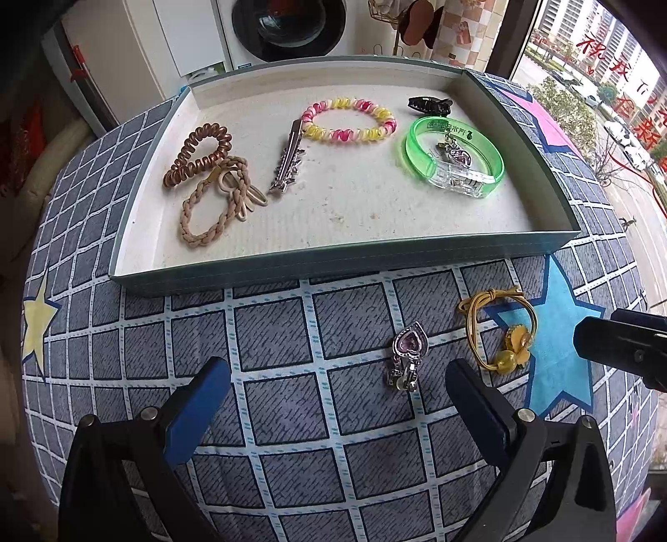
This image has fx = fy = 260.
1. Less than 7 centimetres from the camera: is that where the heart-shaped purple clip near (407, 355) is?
No
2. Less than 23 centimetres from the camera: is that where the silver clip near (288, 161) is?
Yes
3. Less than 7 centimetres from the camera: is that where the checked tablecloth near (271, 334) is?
No
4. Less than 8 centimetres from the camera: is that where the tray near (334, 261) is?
No
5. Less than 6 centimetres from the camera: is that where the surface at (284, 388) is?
No
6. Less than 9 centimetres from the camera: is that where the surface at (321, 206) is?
No
